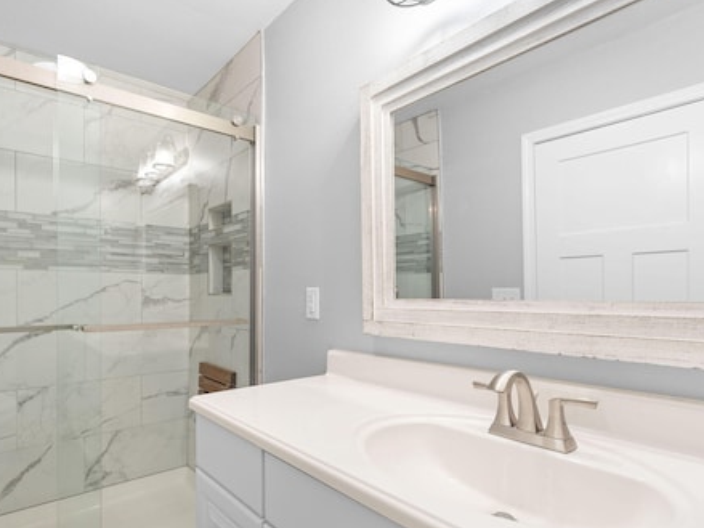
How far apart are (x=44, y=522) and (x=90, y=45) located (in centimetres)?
207

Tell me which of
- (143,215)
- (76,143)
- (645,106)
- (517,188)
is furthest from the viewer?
(143,215)

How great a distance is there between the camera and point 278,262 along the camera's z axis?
167cm

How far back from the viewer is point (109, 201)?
156 centimetres

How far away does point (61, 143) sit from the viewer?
4.68ft

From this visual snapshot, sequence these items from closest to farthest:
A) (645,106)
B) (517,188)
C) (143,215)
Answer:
1. (645,106)
2. (517,188)
3. (143,215)

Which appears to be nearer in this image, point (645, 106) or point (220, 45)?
point (645, 106)

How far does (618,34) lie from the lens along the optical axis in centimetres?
86

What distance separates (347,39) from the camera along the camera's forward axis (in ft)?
4.61

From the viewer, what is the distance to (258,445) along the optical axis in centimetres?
75

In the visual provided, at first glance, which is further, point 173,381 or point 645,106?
point 173,381

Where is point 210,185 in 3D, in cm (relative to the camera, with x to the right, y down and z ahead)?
(-65, -35, 184)

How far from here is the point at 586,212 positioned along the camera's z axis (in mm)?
877

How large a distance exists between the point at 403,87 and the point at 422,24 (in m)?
0.16

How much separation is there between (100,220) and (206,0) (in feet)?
3.05

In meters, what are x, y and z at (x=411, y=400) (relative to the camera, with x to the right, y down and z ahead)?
(0.14, 0.35, 1.03)

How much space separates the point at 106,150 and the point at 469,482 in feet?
5.26

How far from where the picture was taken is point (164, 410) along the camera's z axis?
1812 millimetres

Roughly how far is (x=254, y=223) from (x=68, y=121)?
0.76 metres

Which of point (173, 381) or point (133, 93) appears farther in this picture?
point (173, 381)

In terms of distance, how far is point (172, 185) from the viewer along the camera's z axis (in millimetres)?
1793

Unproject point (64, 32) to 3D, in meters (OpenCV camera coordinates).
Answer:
(-1.22, -0.97, 1.70)

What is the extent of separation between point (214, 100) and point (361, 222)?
1.33 metres
